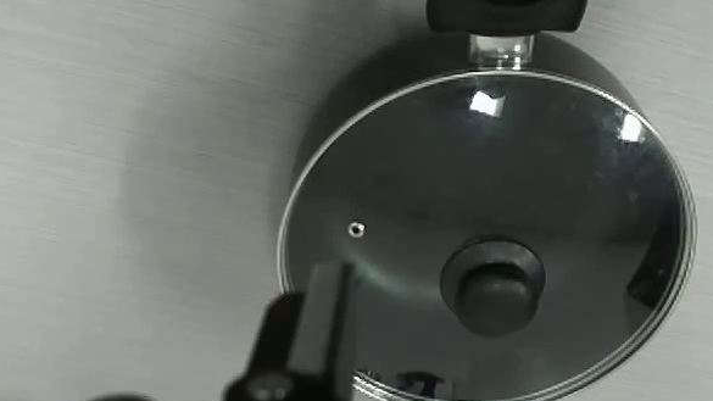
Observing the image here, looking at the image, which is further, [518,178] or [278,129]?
[278,129]

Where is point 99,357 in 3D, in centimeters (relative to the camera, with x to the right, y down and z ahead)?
(-20.2, 12.5, 73.0)

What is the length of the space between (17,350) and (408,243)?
36.6 cm

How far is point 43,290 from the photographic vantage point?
0.70 m

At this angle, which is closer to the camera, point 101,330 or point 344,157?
point 344,157

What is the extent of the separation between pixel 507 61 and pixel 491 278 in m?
0.12

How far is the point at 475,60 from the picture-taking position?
1.587ft

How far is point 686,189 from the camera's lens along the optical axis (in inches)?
19.52

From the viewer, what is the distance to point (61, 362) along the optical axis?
2.410ft

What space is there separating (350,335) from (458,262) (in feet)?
1.24

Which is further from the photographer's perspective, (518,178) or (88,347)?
(88,347)

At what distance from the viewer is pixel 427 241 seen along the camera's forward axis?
0.53 metres

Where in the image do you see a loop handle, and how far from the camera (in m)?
[464, 11], 0.466 m

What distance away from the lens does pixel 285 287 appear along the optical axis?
1.850ft

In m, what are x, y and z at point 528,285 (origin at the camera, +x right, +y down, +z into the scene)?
(0.097, 0.048, 0.498)

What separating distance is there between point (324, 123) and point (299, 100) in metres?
0.03

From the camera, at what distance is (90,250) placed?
67.6 cm

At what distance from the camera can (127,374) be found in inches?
29.09

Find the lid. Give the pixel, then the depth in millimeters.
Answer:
(488, 202), 516 millimeters
